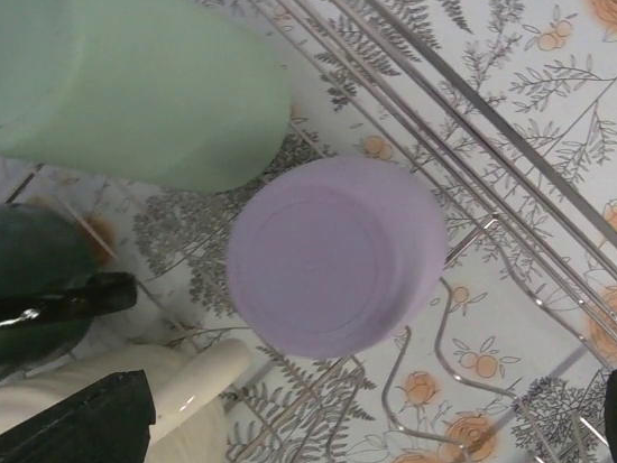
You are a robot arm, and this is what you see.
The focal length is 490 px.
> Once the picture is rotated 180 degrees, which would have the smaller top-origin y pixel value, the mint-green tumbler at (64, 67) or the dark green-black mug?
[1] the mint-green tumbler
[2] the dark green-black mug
[2]
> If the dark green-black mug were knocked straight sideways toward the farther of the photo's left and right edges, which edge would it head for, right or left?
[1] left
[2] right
[2]
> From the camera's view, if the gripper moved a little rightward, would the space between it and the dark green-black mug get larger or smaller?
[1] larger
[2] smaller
[1]
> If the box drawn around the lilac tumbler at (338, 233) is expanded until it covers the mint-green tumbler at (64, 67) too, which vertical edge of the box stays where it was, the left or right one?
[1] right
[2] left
[1]
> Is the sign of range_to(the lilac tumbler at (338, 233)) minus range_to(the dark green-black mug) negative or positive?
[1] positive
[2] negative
[2]
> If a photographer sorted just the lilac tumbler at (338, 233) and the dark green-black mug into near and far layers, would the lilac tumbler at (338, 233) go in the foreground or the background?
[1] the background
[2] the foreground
[2]
